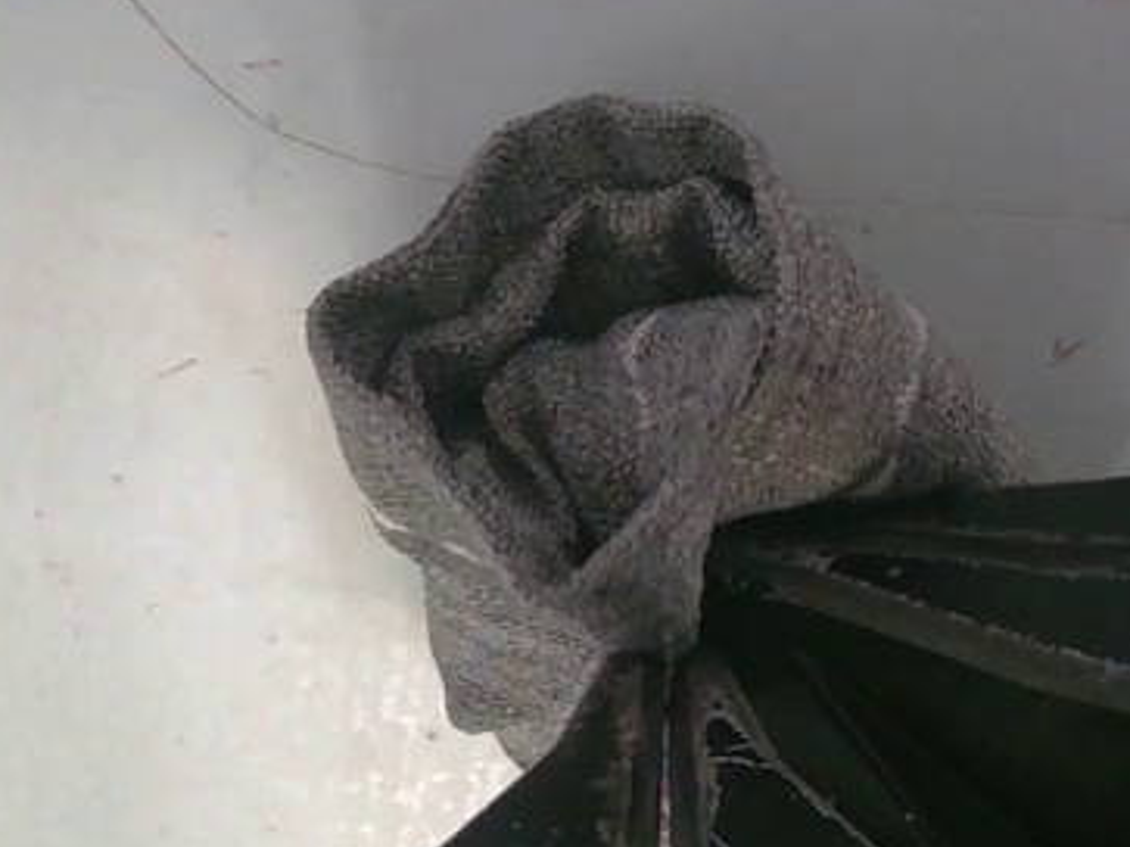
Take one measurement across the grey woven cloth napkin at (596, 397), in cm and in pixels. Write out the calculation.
Actual size ≈ 6.0 cm
Endpoints: (381, 528), (842, 250)
Size in pixels = sqrt((842 - 381)^2 + (528 - 250)^2) = 538 px
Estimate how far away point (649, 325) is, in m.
0.137
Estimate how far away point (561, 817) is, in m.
0.093
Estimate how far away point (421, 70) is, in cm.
14.6
